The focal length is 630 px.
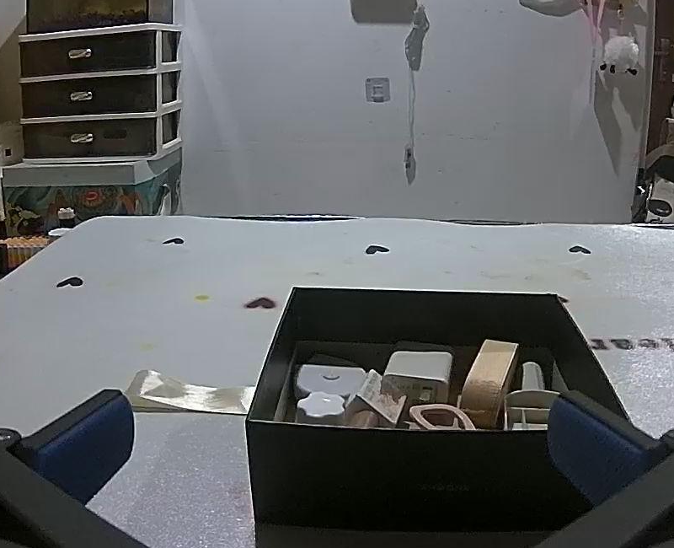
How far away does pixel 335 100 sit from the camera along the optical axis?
1.463 m

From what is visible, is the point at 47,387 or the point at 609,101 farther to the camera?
the point at 609,101

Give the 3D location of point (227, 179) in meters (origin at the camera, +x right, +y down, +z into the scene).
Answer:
(-0.272, -0.232, 1.537)

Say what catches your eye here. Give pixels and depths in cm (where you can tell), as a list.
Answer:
- pink clip [438, 417]
- grey table [636, 275]: 67.9 cm
- black box [419, 465]: 30.4 cm
- white charger block [419, 372]: 42.9 cm
- tan tape roll [489, 376]: 40.1 cm

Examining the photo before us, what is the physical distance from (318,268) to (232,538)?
410 millimetres

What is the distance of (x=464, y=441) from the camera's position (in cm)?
29.6

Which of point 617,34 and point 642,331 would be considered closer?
point 642,331

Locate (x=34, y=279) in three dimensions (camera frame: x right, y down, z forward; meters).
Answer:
(-0.342, 0.009, 0.655)

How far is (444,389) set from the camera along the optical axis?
419 millimetres

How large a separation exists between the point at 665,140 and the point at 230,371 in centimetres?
129.6

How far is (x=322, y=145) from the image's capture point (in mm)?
1500

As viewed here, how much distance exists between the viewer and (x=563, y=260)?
72.6 centimetres

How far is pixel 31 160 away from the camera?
1.278 m

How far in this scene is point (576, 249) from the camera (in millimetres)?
769

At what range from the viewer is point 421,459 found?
30.2 cm

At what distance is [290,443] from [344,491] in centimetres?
4.1

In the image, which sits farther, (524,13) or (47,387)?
(524,13)

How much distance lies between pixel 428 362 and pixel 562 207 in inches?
47.14
